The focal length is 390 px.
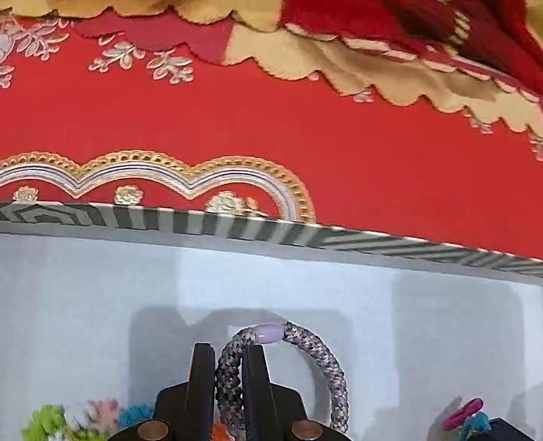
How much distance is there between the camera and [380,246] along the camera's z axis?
0.490 ft

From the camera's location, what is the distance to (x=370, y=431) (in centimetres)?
14.8

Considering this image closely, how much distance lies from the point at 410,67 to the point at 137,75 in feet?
0.559

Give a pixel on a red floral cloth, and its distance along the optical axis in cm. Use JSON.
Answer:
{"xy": [167, 120], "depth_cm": 18.0}

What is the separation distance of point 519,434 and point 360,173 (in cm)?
14.5

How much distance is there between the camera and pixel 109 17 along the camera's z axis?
0.193 metres

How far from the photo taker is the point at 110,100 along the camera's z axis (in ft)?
0.580

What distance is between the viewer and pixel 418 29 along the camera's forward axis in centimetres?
23.8

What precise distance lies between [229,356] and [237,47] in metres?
0.163

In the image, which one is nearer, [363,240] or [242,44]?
[363,240]

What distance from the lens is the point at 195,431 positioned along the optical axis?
75 mm

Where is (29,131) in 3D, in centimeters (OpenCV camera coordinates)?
(-11.8, -4.8, 16.1)

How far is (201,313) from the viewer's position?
148 mm

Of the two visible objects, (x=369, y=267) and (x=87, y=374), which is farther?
(x=369, y=267)

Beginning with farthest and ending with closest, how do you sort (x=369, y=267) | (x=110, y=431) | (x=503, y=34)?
1. (x=503, y=34)
2. (x=369, y=267)
3. (x=110, y=431)

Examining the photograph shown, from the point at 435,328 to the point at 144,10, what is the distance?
23.4 cm

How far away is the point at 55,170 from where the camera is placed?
0.517 ft

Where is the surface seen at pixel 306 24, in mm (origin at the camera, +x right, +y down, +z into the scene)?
(24, -121, 216)

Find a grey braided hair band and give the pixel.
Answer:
(330,364)
